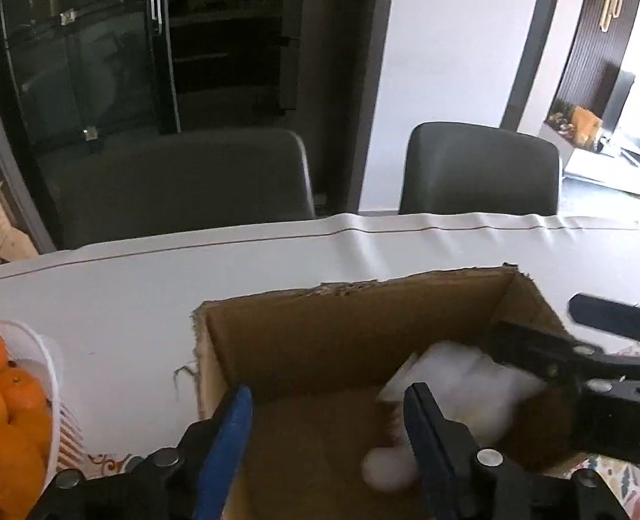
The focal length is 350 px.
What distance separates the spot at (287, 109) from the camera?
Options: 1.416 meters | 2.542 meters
1.416 meters
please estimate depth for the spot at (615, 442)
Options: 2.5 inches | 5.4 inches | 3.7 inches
2.5 inches
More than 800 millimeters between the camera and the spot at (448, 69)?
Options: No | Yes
Yes
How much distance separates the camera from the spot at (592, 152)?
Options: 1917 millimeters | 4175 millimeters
1917 millimeters
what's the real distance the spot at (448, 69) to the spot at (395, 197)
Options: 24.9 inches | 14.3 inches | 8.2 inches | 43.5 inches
24.9 inches
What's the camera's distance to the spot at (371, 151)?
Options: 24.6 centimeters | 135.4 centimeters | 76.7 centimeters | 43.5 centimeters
135.4 centimeters
